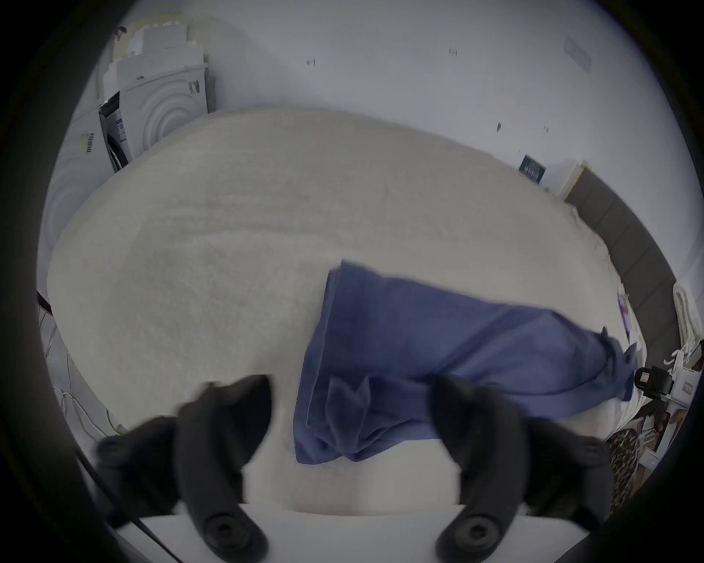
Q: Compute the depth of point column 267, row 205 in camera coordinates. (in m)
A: 0.244 m
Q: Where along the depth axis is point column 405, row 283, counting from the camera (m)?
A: 0.180 m
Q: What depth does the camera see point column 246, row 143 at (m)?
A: 0.369 m
